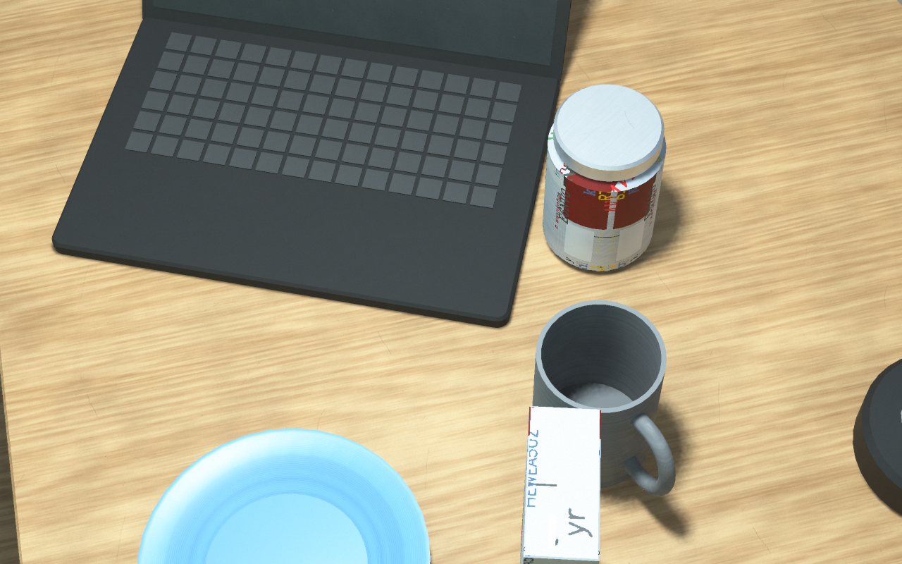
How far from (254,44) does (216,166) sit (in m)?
0.113

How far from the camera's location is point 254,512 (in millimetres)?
968

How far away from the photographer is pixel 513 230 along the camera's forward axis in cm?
107.1

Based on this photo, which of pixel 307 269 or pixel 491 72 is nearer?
pixel 307 269

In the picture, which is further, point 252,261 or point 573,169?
point 252,261

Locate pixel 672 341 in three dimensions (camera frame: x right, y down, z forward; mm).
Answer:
(145, 39, 1035)

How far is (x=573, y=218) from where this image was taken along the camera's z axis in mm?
1018

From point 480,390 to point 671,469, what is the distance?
0.158 m

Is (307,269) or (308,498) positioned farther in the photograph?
(307,269)

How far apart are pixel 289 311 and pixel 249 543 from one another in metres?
0.168

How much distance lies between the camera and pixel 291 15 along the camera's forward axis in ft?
3.795

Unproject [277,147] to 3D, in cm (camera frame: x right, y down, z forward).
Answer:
(-12.2, -9.4, 111.0)

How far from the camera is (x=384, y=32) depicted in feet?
3.772

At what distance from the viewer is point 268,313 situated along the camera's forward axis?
105.1 centimetres

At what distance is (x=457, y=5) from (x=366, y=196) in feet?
0.518

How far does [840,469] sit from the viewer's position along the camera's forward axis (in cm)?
98.4

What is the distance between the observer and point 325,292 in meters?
1.047
